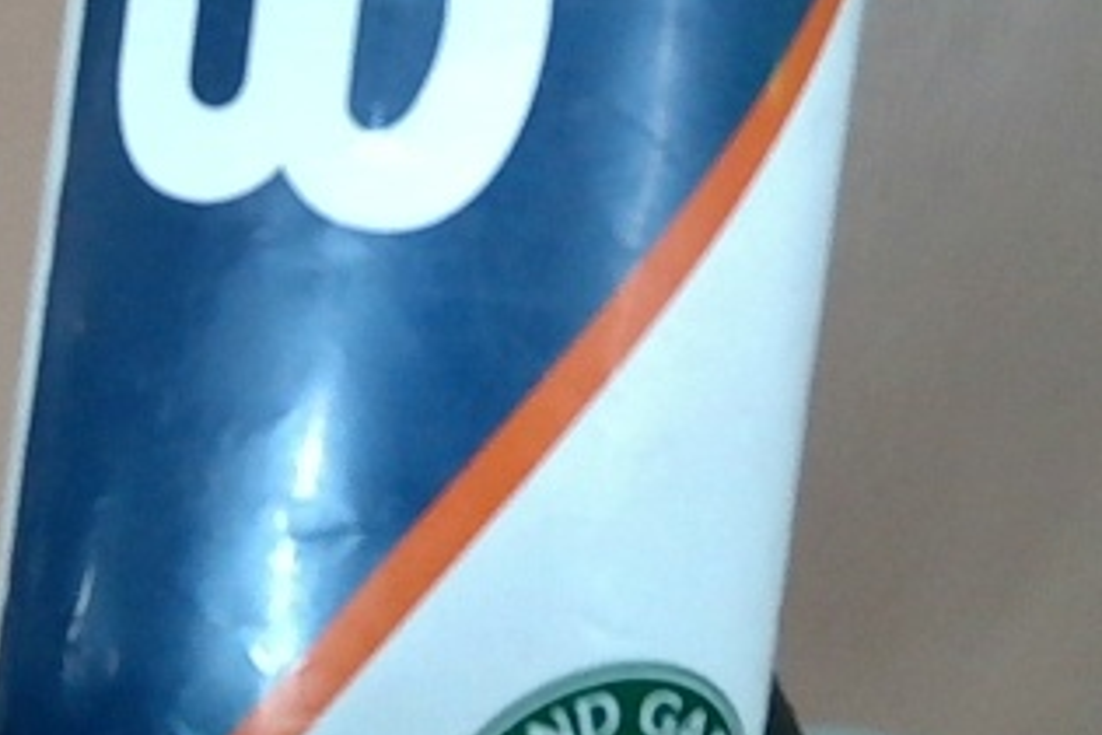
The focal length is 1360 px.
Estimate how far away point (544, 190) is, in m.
0.095
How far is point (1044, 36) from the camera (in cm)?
30.5
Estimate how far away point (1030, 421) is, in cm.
29.1
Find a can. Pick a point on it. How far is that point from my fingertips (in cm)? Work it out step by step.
Where the fingertips would meet: pixel (369, 686), depth ≈ 16.4 cm
Can: pixel (449, 334), depth ≈ 9.4 cm
Ahead = object depth - fingertip depth = 9.4 - 16.4 = -7.0 cm
Right of the fingertips ≈ 1.0 cm
Down from the fingertips ≈ -5.1 cm
Total distance = sqrt(ahead^2 + right^2 + down^2) = sqrt((-7.0)^2 + 1.0^2 + (-5.1)^2) = 8.7 cm
